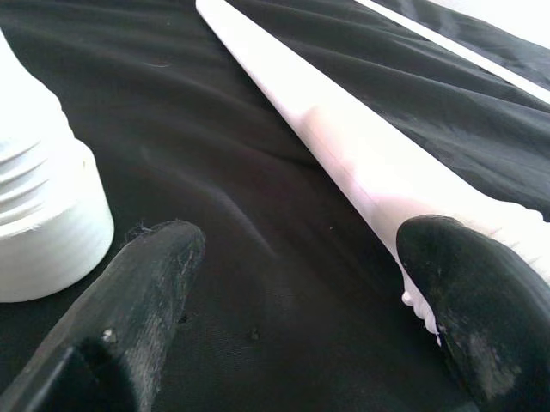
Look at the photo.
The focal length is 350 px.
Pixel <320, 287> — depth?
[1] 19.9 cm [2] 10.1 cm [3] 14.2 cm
3
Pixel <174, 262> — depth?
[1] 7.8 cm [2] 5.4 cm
1
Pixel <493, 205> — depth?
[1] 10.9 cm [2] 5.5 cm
1
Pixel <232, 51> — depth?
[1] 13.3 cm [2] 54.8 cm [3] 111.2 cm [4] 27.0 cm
4
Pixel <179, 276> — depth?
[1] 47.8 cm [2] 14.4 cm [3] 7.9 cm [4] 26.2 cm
3
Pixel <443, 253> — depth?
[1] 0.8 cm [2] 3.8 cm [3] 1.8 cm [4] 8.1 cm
4
